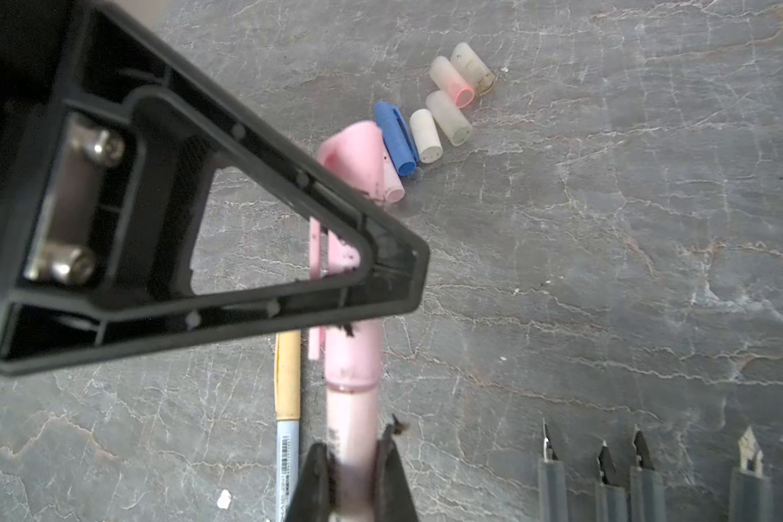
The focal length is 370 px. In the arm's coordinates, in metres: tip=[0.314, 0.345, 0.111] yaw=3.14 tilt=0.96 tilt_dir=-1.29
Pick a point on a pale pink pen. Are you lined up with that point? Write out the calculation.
Pale pink pen: pixel (349, 428)
Going straight down, the gripper lands at: (423, 459)
Gap right in the picture ≈ 0.005 m (as if seen from straight overhead; perspective puts the point's pixel left of the landing spot)
Gap up in the picture ≈ 0.009 m
Picture right, in the arm's axes = (cos(yaw), sin(yaw)) = (cos(3.14), sin(3.14)) = (-1.000, 0.002)
Picture up, in the arm's axes = (-sin(yaw), cos(yaw)) = (-0.002, -1.000)
Move = gap right · picture right + gap up · picture up = 0.005 · (-1.000, 0.002) + 0.009 · (-0.002, -1.000) = (-0.005, -0.009) m
Target = tip + move = (0.314, 0.345) + (-0.005, -0.009) = (0.309, 0.336) m
Distance to move = √((-0.005)² + (-0.009)²) = 0.010 m
Lined up (within 0.02 m)? 0.010 < 0.02, so yes
